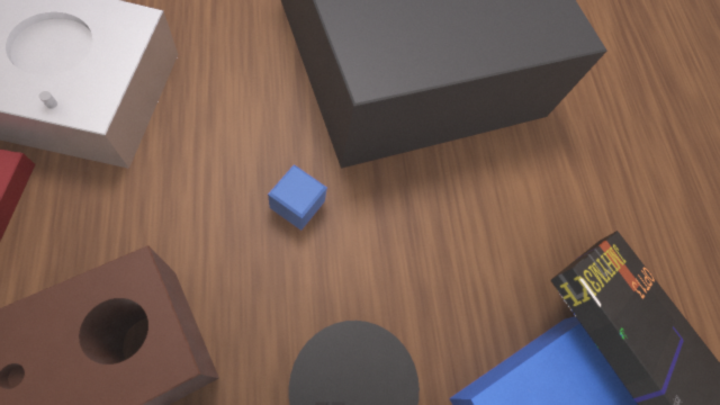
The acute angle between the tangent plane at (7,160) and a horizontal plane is 0 deg.
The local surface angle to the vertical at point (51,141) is 0 deg.
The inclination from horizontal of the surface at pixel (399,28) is 0 deg.
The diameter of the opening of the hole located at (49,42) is 3.8 cm.
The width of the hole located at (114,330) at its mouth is 2.3 cm.
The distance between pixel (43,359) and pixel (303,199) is 11.8 cm.
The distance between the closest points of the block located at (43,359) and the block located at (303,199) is 5.5 cm.
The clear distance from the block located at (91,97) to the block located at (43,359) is 6.2 cm.
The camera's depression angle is 66 deg.
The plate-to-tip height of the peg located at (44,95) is 0.7 cm.
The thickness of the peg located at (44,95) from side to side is 0.5 cm.
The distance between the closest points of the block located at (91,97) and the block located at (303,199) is 7.5 cm.
